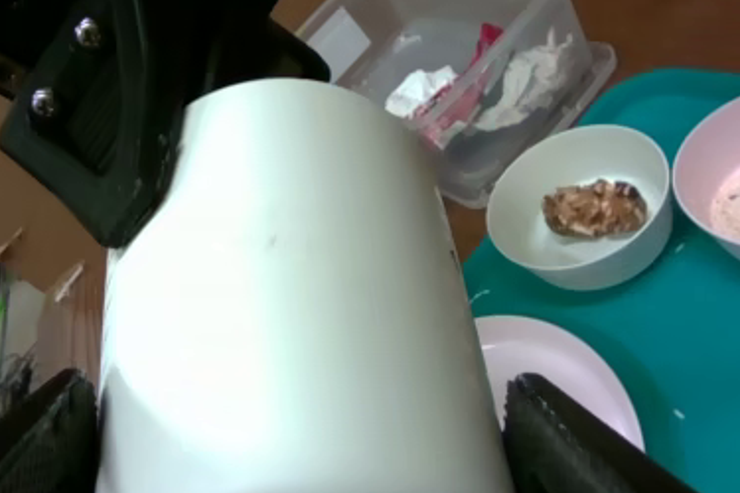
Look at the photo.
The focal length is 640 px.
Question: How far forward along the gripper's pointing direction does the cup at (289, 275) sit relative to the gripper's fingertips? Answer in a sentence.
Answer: In the pointing direction, the distance still to close between the jaws and the cup at (289, 275) is 0.6 centimeters.

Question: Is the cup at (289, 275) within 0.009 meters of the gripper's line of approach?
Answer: no

